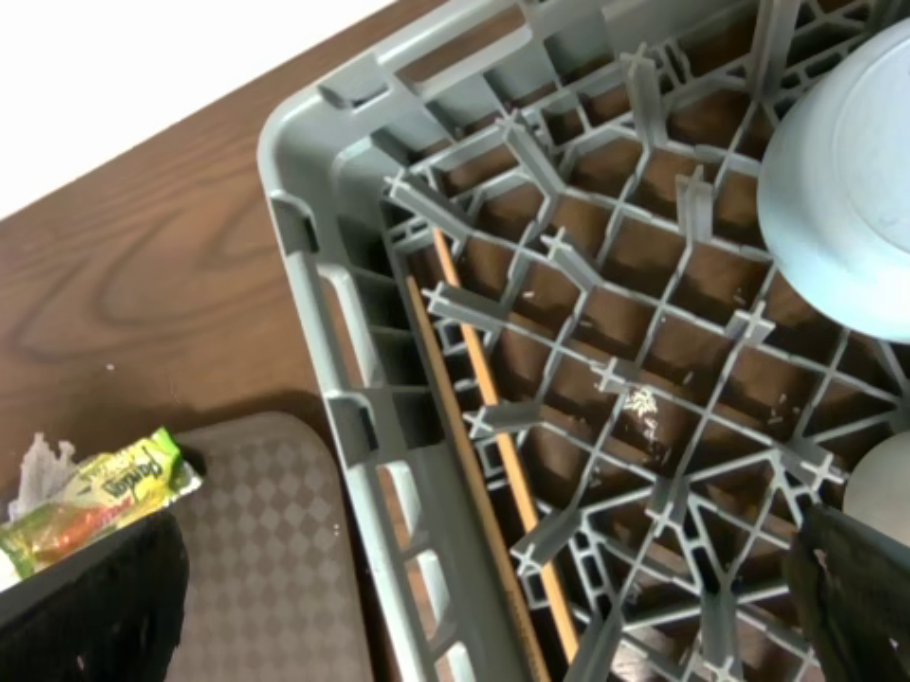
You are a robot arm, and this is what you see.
In the gripper's forward direction, the gap from the tips to the thin wooden chopstick at (562, 614) measures 137 mm.
In the photo, the thin wooden chopstick at (562, 614) is found to the right of the gripper.
In the eye-in-hand camera, the up/down gap between the gripper's aim and the thin wooden chopstick at (562, 614) is 167 mm down.
